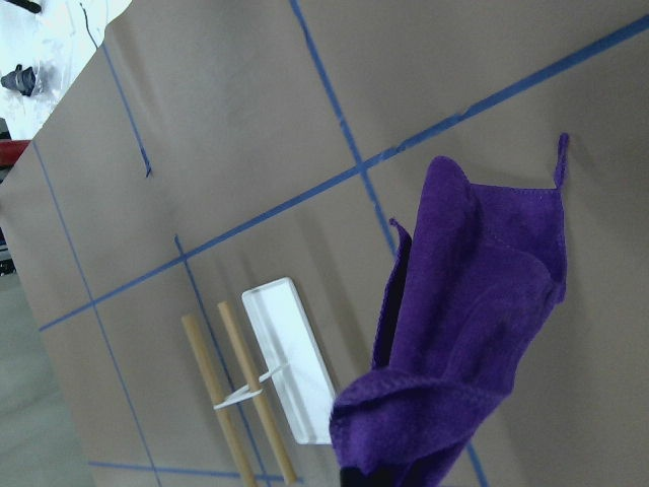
Could you estimate how far point (592, 220) is from the camera? No need to be exact. Approx. 16 inches
Estimate how far from the lens point (291, 369) is. No need to be exact. Approx. 27 inches
Quick check: how far is point (291, 369) from point (50, 352)? No need to be exact. Approx. 38 inches
Could you estimate how far point (275, 50) is from the camera? No need to be exact. Approx. 23 inches
how far away is point (405, 214) from the camera in this shot
No need to be exact. Approx. 20 inches
Which one is more in the foreground, point (123, 129) or point (172, 85)? Point (172, 85)
